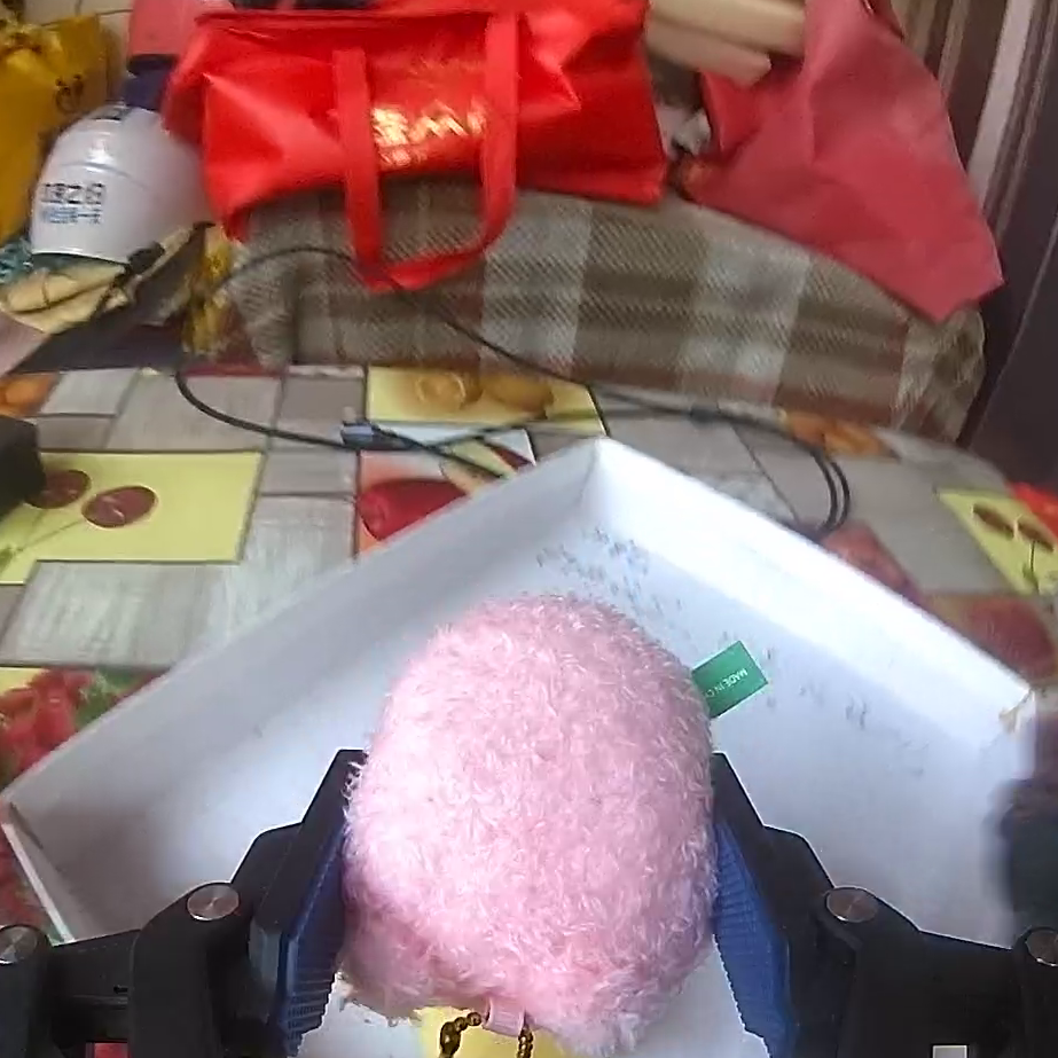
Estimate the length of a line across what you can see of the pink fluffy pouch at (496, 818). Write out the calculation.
Real size ≈ 4.7 cm
Endpoints: (347, 806), (711, 837)
Apparent size = √((711 − 347)² + (837 − 806)²) = 365 px
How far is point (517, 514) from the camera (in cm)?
30.3
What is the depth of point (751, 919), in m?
0.072
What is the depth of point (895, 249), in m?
0.501
